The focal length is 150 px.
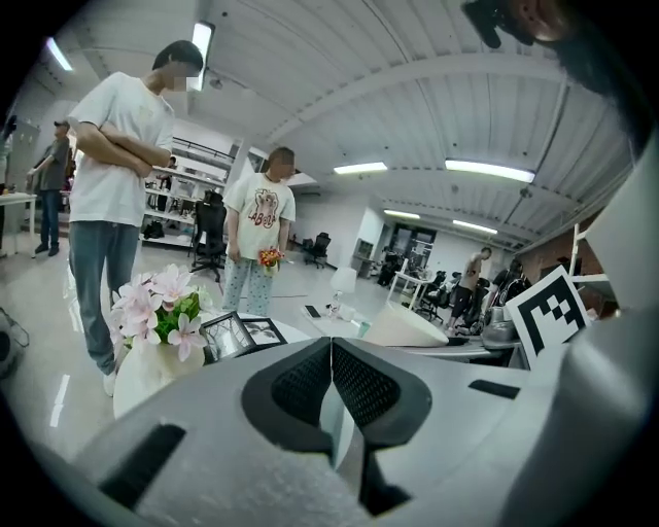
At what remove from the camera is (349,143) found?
101.98 inches

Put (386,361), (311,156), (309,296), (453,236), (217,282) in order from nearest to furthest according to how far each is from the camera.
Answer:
(386,361) < (217,282) < (309,296) < (311,156) < (453,236)

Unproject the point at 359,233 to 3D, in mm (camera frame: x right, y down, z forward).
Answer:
(924, -938, 4741)

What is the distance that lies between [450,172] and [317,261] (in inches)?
165.56

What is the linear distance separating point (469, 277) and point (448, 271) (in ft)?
7.383

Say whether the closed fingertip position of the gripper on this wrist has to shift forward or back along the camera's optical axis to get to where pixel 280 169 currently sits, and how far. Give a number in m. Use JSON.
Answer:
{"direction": "forward", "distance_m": 0.780}

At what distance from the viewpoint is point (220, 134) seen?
249.4 cm

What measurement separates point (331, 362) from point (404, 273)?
351.8 centimetres

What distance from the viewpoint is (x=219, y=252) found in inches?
73.10

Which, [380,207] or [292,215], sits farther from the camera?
[380,207]

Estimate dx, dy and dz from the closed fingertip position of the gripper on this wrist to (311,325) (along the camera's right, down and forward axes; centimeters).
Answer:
(-13.4, 37.1, 89.7)

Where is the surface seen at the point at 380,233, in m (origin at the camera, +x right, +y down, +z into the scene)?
(1.766, -1.059, 5.271)

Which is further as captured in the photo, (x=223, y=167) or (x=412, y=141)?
(x=223, y=167)

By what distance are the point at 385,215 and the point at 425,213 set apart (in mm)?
1383

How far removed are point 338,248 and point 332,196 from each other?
196.8 centimetres

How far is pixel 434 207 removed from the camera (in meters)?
4.053

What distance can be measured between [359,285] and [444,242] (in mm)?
3386

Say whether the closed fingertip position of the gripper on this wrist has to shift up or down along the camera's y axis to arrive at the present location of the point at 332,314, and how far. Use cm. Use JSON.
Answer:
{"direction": "down", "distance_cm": 30.5}

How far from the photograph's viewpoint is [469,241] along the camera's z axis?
418.0cm

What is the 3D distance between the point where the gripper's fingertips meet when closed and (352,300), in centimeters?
302.9

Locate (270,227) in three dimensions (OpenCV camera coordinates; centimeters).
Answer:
(-41.7, -24.7, 103.3)

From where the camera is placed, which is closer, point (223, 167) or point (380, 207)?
point (223, 167)

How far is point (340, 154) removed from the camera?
3107 mm

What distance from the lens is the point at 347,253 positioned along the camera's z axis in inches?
194.06

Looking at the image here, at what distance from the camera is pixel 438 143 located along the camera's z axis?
5.721ft

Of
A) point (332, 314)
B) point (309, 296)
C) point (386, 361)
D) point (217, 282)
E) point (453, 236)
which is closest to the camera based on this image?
point (386, 361)

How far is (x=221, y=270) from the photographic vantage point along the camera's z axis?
223.7cm
